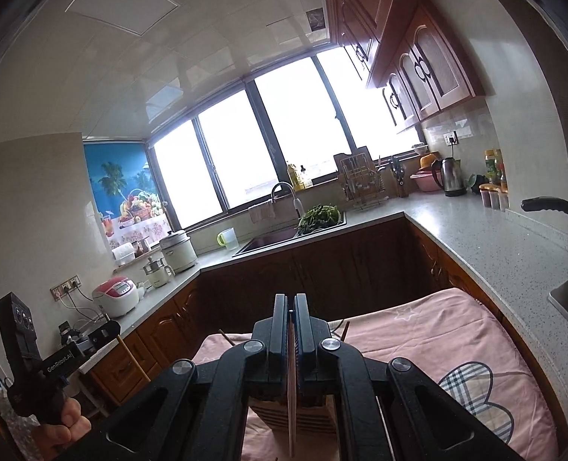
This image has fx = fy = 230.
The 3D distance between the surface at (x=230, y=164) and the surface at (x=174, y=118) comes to 86.9 centimetres.
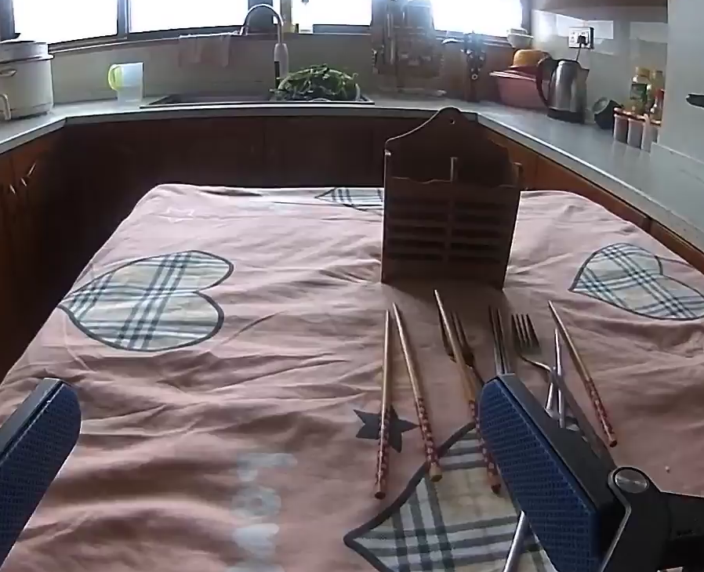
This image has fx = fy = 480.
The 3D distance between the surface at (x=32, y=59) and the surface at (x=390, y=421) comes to 176.9 centimetres.
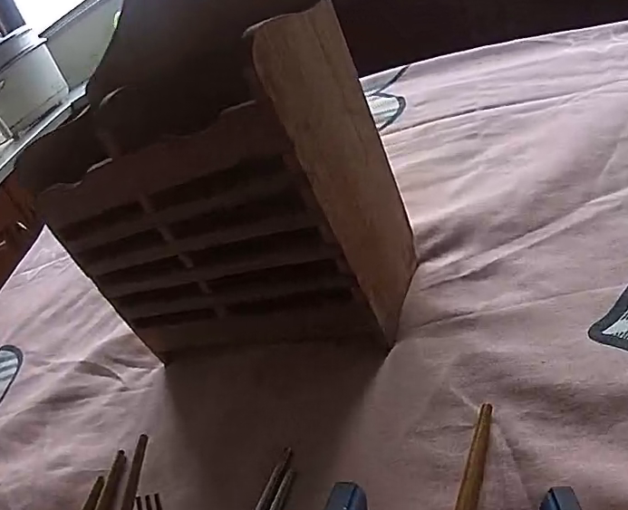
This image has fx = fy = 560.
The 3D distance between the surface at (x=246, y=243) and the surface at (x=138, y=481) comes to 11.9 centimetres.
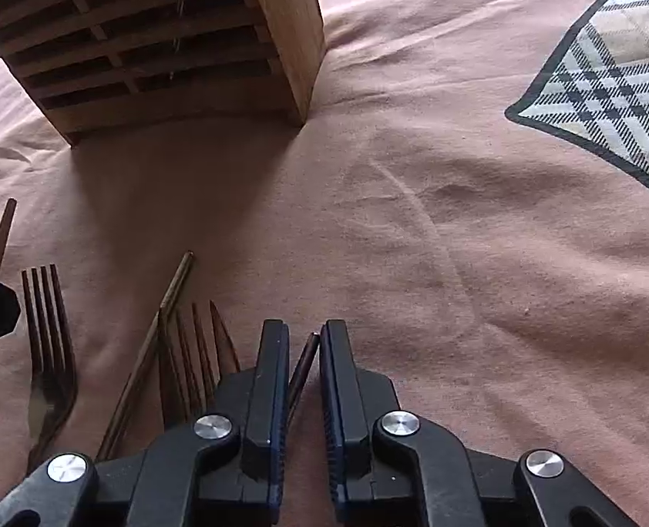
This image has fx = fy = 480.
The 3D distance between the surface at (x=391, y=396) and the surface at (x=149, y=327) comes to 9.2 centimetres.
